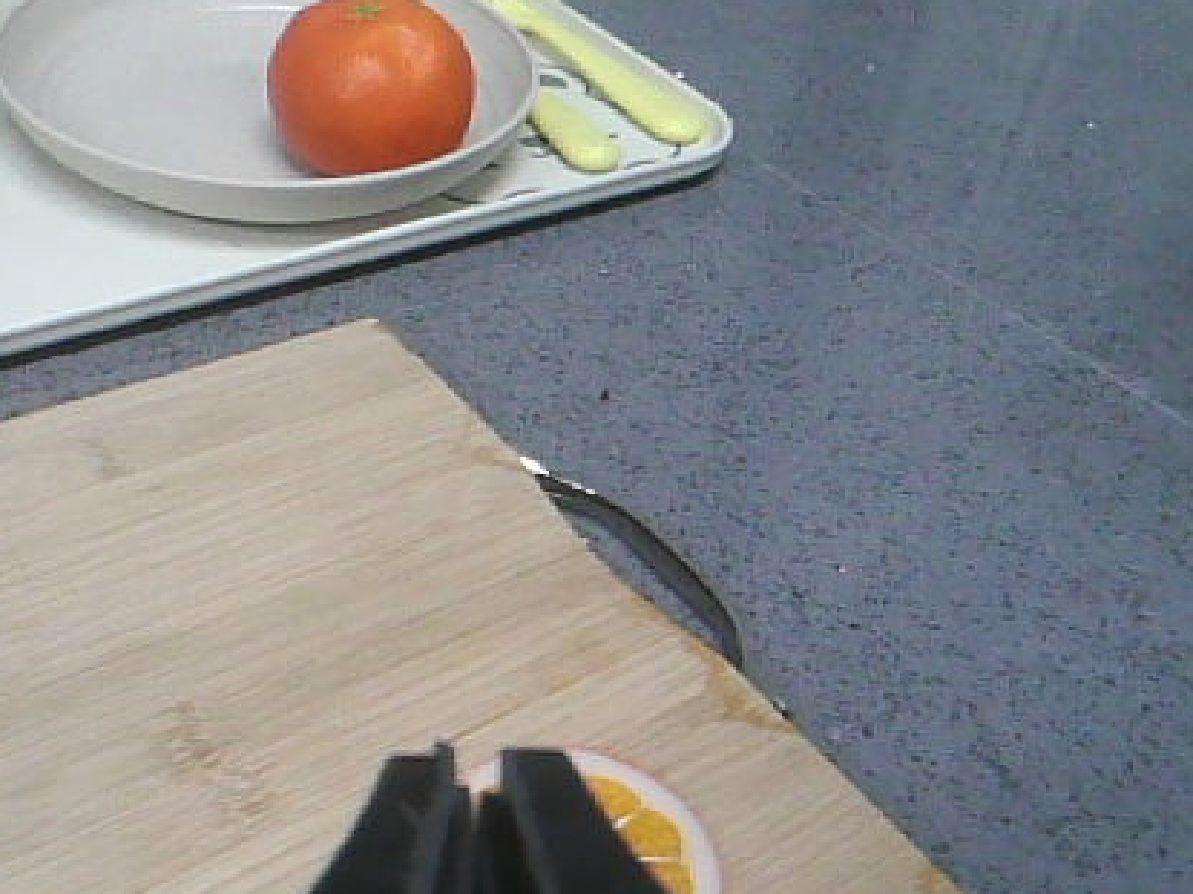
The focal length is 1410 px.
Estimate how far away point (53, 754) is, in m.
0.29
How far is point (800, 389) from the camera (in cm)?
44.0
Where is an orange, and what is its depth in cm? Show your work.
Position in the image: (372, 79)
Edge pixels: (268, 83), (472, 83)
Apparent span = 472 - 268 = 204 px
Physical span: about 6.9 cm
Distance = focal length * physical span / apparent span = 1410 * 6.9 / 204 = 47.7 cm
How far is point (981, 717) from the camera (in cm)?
34.2
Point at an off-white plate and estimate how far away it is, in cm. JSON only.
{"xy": [130, 64], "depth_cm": 56.4}
